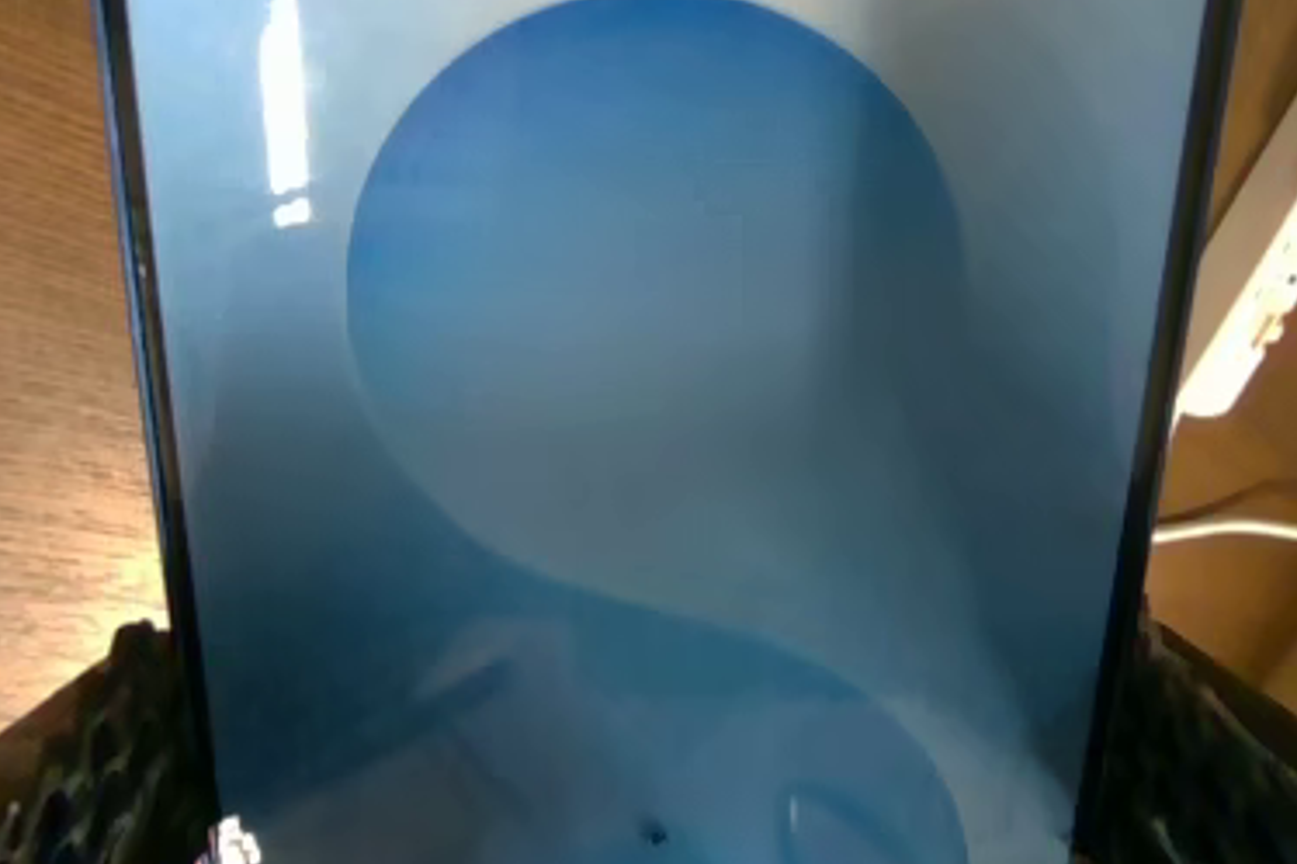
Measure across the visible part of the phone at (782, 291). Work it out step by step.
Real size ≈ 7.6 cm
Edge pixels: (130, 291), (1187, 291)
Size in pixels = 1187 - 130 = 1057 px
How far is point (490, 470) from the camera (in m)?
0.081
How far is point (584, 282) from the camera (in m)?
0.078
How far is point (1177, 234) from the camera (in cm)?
8.2
